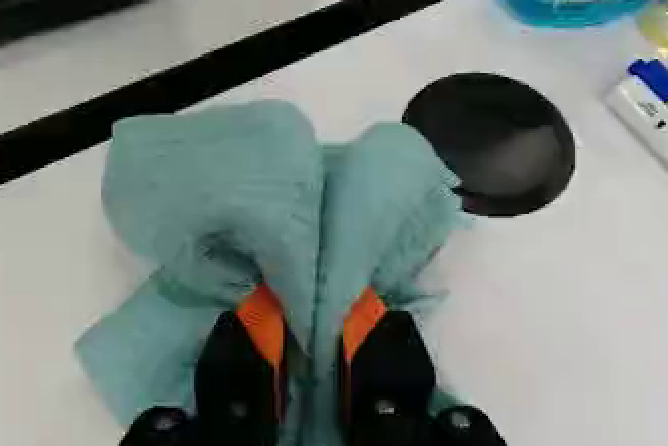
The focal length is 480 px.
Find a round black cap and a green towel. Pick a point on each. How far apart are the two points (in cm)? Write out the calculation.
Round black cap: pixel (489, 126), depth ≈ 25.3 cm
Green towel: pixel (229, 196), depth ≈ 14.6 cm
Gap across the image ≈ 12.5 cm
Depth gap = 25.3 - 14.6 = 10.7 cm
Total distance = √(gap across the image² + depth gap²) = √(12.5² + 10.7²) = 16.5 cm
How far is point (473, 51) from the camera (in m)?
0.279
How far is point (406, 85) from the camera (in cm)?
26.9
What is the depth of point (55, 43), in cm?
27.9
